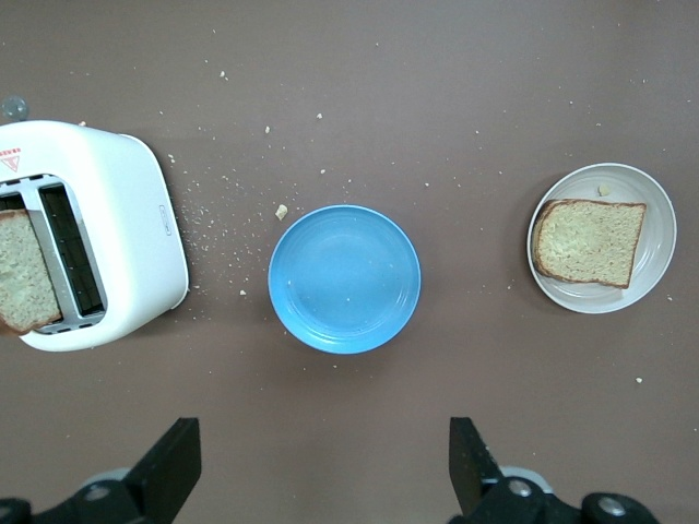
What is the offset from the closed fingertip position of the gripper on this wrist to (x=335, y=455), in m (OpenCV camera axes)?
(-0.015, 0.214, 0.451)

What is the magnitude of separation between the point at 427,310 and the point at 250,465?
34.4 centimetres

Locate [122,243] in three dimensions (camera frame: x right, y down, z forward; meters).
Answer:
(-0.226, -0.022, 0.413)

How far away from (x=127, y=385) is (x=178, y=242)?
0.227m

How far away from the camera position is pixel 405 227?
56.2cm

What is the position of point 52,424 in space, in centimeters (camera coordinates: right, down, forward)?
(-42.9, 22.5, 60.0)

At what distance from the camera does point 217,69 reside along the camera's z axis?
52.4 centimetres

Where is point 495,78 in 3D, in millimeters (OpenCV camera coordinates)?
(180, -239, 532)

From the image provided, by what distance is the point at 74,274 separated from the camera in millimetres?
414

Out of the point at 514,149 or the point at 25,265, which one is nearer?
the point at 25,265

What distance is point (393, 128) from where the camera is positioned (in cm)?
54.0

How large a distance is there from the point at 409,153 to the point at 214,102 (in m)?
0.255

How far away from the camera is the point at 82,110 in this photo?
1.735 feet

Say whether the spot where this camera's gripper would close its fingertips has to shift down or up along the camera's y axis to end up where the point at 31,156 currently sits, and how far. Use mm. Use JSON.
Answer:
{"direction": "up", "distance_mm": 163}

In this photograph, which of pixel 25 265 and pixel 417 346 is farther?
pixel 417 346

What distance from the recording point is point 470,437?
0.430ft

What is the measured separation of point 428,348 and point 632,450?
0.348 meters

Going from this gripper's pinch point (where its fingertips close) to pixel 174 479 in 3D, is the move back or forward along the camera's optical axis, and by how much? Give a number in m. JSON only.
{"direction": "back", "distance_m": 0.036}

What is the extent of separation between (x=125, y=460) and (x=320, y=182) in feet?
1.610

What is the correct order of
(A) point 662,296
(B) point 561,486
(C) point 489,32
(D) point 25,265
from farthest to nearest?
(B) point 561,486
(A) point 662,296
(C) point 489,32
(D) point 25,265

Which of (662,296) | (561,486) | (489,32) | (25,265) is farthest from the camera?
(561,486)

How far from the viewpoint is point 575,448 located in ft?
2.030

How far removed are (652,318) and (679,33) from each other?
36.9cm

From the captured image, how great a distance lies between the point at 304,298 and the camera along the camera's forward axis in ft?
1.872

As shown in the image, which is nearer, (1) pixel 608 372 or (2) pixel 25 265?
(2) pixel 25 265

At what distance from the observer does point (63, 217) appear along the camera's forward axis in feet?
1.334

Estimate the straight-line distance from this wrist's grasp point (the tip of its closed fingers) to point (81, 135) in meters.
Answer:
0.387
